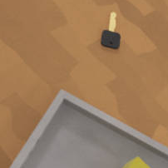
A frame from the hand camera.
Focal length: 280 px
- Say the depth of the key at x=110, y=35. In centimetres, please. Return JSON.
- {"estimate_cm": 34.4}
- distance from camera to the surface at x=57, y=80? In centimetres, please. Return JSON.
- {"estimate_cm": 30.6}
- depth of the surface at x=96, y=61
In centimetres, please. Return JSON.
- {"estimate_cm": 32.7}
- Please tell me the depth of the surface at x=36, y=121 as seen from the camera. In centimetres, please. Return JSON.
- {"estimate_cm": 28.2}
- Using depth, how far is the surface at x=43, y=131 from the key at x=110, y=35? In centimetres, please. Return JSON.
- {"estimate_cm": 14.5}
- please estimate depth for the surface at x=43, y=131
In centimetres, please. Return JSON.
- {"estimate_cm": 26.9}
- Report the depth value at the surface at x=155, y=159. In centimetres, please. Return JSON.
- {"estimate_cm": 28.3}
